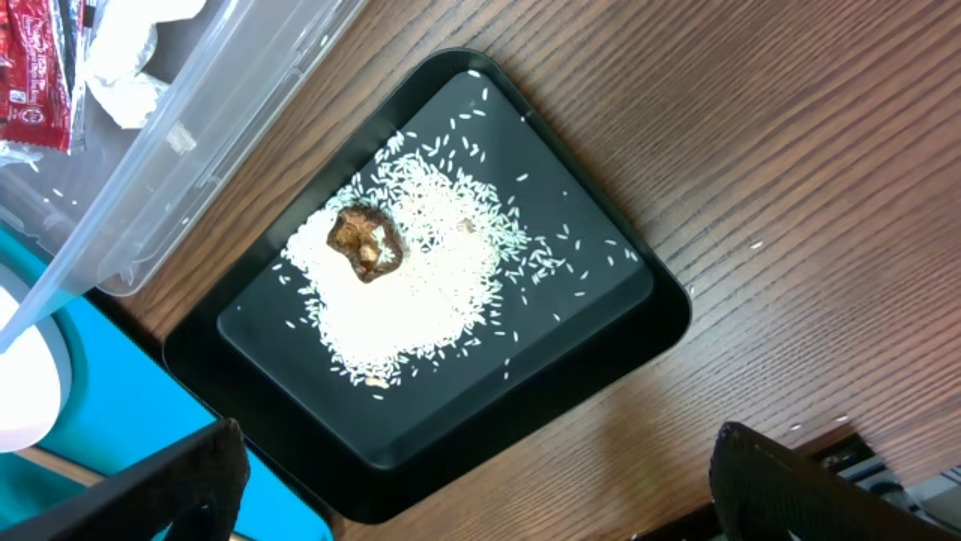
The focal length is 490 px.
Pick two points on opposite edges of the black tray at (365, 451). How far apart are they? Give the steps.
Actual size ≈ 19.7 cm
Edge pixels: (304, 190), (539, 425)
Size in pixels = √((539 - 304)² + (425 - 190)²) = 332 px
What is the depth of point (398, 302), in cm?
30.5
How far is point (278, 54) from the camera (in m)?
0.242
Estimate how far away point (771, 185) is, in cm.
25.5
